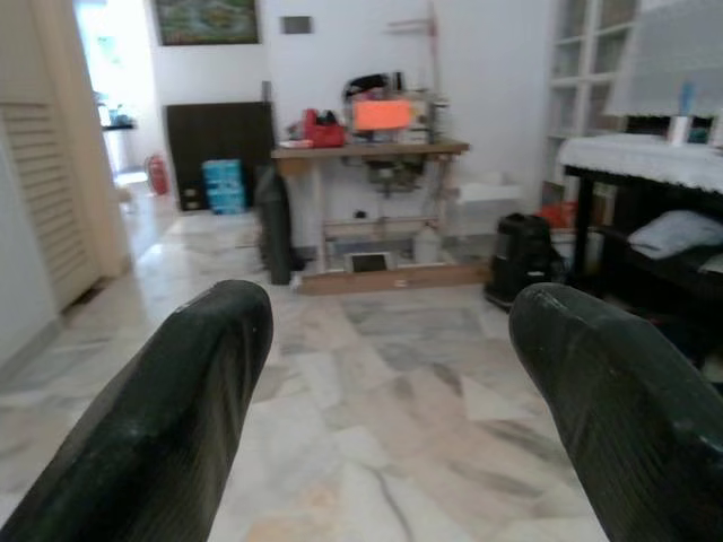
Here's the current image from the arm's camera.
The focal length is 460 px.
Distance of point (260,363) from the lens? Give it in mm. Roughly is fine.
About 99 millimeters
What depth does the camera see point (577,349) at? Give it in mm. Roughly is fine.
About 79 millimeters
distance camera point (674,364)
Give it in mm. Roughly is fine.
About 66 millimeters
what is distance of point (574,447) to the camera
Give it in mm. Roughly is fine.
About 92 millimeters
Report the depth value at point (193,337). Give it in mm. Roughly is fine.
About 69 millimeters
